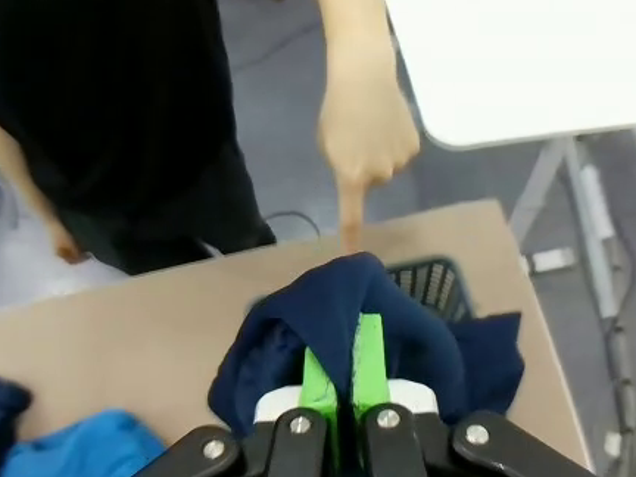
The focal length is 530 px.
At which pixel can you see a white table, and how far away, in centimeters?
[538, 3], 85.5 centimeters

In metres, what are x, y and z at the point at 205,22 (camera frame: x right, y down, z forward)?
(-0.144, -0.269, 0.628)

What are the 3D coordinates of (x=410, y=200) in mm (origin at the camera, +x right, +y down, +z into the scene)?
(294, -120, 1704)

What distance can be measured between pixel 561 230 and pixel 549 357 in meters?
1.135

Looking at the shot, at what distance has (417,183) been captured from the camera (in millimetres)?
1728

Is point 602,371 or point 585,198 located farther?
point 585,198

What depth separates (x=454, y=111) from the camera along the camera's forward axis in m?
0.761

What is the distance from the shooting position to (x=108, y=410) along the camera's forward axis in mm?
568

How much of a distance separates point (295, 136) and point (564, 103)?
4.000ft

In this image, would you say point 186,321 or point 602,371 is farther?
point 602,371

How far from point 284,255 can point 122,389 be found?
0.886ft

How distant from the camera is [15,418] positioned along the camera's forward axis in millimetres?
620

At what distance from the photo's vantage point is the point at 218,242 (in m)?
0.952

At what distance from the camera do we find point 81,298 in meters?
0.695

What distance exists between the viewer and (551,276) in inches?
60.02

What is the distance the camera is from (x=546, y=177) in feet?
3.462

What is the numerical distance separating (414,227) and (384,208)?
1.029 m

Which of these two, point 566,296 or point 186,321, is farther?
point 566,296
